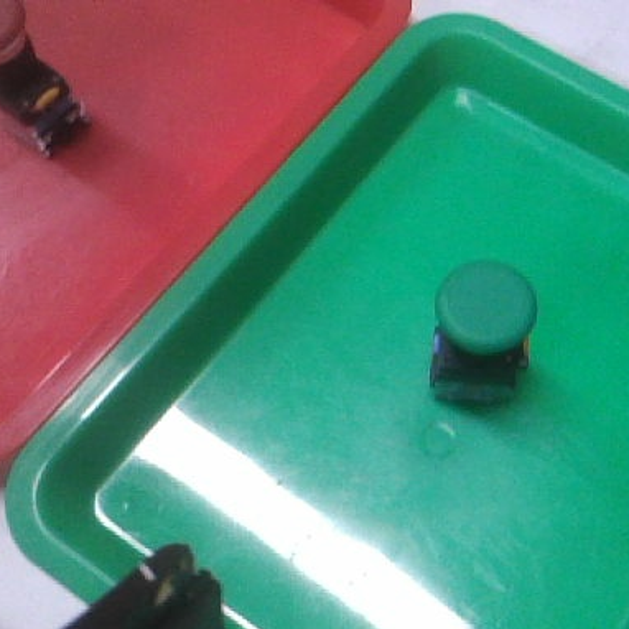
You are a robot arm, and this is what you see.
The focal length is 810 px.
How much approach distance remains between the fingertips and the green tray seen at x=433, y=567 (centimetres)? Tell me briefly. Roughly 18.6 cm.
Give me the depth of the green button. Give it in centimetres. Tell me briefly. The depth is 29.4 cm.
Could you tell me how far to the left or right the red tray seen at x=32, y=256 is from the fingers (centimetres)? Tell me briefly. My estimate is 18.3 cm to the left.
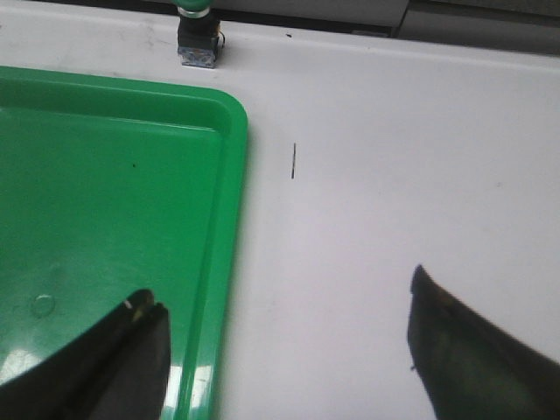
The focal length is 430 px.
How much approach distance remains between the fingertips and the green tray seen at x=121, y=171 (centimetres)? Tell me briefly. Roughly 25.0 cm.
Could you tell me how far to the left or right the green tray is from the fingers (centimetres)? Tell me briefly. My estimate is 13.6 cm to the left.
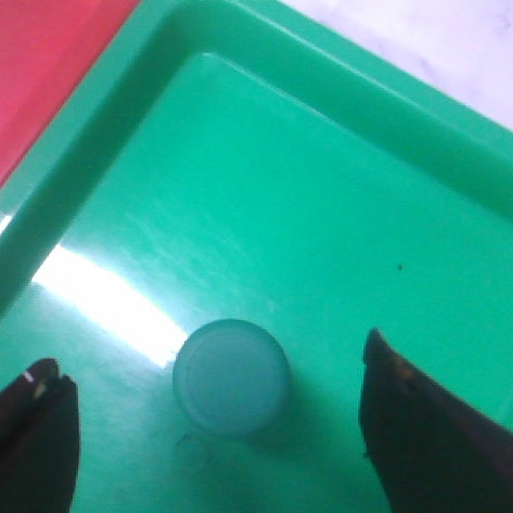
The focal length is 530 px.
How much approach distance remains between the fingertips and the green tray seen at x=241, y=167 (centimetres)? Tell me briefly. Roughly 16.5 cm.
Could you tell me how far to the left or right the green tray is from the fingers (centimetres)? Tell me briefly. My estimate is 1.4 cm to the right.
